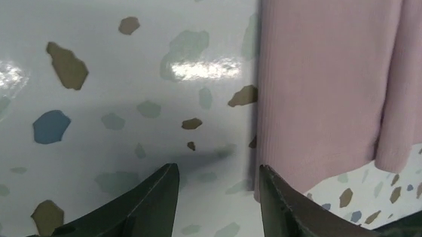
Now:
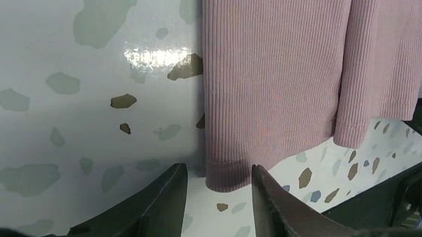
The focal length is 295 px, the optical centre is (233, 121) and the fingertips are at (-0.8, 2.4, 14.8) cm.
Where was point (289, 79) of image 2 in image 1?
[333, 107]
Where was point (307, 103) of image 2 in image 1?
[349, 128]
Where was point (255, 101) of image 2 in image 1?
[301, 123]
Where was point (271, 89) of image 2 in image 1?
[317, 113]
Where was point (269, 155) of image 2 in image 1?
[312, 174]
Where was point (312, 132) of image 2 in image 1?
[354, 155]
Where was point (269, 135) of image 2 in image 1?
[313, 156]
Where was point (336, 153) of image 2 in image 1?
[378, 176]
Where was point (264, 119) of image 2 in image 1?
[309, 141]
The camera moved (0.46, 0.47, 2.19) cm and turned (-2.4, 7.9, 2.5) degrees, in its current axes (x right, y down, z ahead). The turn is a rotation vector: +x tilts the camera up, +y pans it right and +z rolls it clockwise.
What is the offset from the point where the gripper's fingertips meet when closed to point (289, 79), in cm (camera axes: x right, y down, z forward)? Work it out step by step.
Same point in image 1: (333, 107)
Lens distortion: small
Without the rotation = (333, 107) rotated by (2.4, -7.9, -2.5) degrees = (289, 92)
Parallax in y = 92 - 79 = 13 px
Pixels from centre = 92 - 121 = -29 px
Depth = (focal length * move down - pixels from centre * move ahead) / parallax = (295 * 0.47 - (-29) * 2.19) / 13 = (138.65 - (-63.51)) / 13 = 202.16 / 13 = 15.6 cm
Right of the camera = (x - centre x) * depth / focal length = (289 - 233) * 15.6 / 295 = 3.0 cm
Down from the camera = (y - centre y) * depth / focal length = (79 - 121) * 15.6 / 295 = -2.2 cm
From the fingertips = (right, down, depth) - fingertips = (3.0, -2.2, 15.6) - (-0.8, 2.4, 14.8) = (3.8, -4.6, 0.8) cm
Between the fingers? no
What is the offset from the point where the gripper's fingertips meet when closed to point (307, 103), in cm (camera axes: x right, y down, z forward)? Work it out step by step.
Same point in image 1: (349, 128)
Lens distortion: small
Without the rotation = (349, 128) rotated by (2.4, -7.9, -2.5) degrees = (304, 112)
Parallax in y = 112 - 103 = 9 px, too small to triangulate
Depth by eye ≈ 17.3 cm
Right of the camera = (x - centre x) * depth / focal length = (307 - 233) * 17.3 / 295 = 4.3 cm
Down from the camera = (y - centre y) * depth / focal length = (103 - 121) * 17.3 / 295 = -1.1 cm
From the fingertips = (right, down, depth) - fingertips = (4.3, -1.1, 17.3) - (-0.8, 2.4, 14.8) = (5.1, -3.5, 2.5) cm
Between the fingers? no
